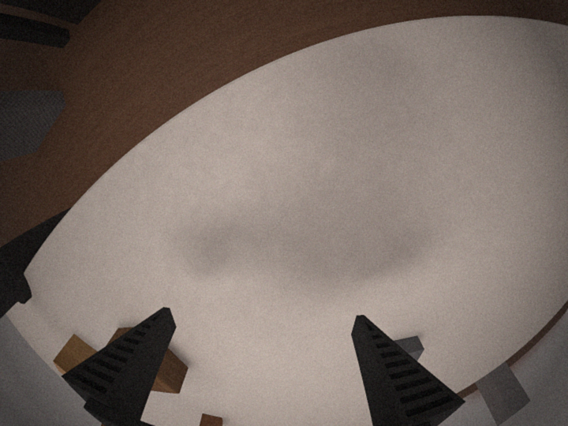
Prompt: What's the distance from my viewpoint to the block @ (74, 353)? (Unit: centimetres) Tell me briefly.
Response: Estimated at 15.9 cm.

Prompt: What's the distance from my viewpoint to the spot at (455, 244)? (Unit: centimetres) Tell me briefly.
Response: Estimated at 12.2 cm.

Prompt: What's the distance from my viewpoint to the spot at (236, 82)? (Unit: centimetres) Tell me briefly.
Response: Estimated at 9.4 cm.

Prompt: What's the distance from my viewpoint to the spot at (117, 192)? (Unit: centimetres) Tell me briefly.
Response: Estimated at 11.3 cm.

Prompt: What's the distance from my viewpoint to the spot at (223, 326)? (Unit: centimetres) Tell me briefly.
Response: Estimated at 14.7 cm.

